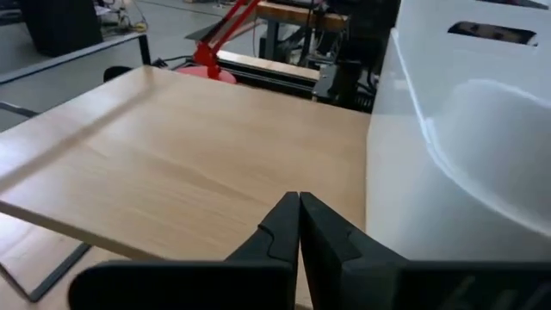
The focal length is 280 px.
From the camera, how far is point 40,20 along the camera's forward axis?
254.0 cm

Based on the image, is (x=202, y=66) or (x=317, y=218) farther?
(x=202, y=66)

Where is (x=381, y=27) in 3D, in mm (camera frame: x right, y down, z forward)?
(194, -240, 514)

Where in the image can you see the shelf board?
[198,164]

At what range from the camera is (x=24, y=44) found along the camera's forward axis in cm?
279.4

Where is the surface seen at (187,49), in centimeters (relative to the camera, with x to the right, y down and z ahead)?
(-104.7, -125.5, 323.5)

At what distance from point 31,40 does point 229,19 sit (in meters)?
3.510

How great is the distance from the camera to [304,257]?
0.091 metres

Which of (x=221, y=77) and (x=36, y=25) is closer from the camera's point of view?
(x=221, y=77)

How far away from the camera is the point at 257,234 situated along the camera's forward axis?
0.069 metres

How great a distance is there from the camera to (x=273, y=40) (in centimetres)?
170.4

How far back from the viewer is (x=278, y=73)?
0.667 meters

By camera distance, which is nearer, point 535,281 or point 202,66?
point 535,281

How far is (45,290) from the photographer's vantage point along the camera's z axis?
0.247 meters

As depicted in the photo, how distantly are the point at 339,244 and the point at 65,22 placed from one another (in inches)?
142.32

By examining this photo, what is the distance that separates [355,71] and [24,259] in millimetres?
579

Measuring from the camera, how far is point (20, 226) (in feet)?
0.975
